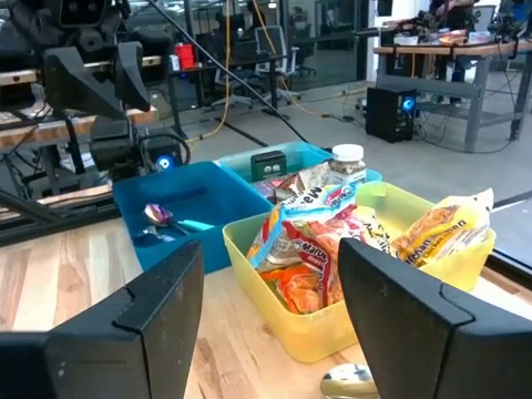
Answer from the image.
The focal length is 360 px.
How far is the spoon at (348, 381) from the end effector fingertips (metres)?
Distance from the claw tips to the spoon at (348, 381) is estimated at 0.234 m.
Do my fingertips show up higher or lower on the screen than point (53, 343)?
In the image, the fingertips appear higher than point (53, 343).
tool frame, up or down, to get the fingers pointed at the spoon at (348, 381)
In gripper coordinates, the vertical direction toward the spoon at (348, 381) is down.
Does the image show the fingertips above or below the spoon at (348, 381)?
In the image, the fingertips are above the spoon at (348, 381).
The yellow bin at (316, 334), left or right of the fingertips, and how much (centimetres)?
Laterally, the yellow bin at (316, 334) lies away from the gripper tips by 5.3 cm right.
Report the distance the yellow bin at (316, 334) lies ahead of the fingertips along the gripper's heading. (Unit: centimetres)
Depth-wise, along the approach, the yellow bin at (316, 334) lies in front of the fingers by 15.6 cm.
